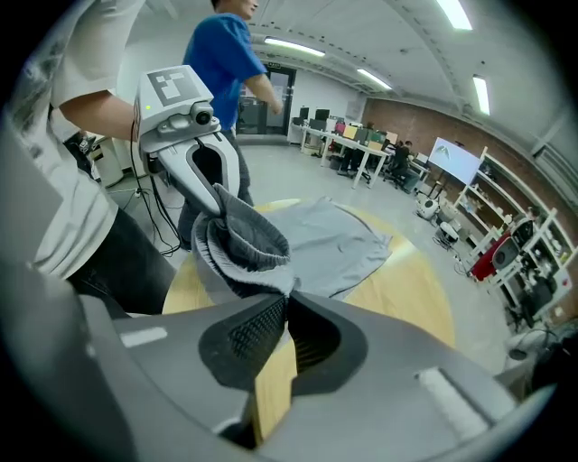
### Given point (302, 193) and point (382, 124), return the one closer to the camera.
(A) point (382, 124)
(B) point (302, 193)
B

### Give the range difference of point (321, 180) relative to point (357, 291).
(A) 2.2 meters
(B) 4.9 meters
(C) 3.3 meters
A

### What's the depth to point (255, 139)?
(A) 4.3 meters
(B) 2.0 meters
A

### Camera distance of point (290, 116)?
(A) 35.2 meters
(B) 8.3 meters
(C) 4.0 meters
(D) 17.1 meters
C

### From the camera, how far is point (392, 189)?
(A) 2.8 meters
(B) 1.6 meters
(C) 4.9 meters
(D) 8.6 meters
A

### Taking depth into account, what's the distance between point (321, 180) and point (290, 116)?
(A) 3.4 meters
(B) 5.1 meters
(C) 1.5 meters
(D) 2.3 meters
A

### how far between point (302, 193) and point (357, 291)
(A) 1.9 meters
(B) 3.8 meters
A

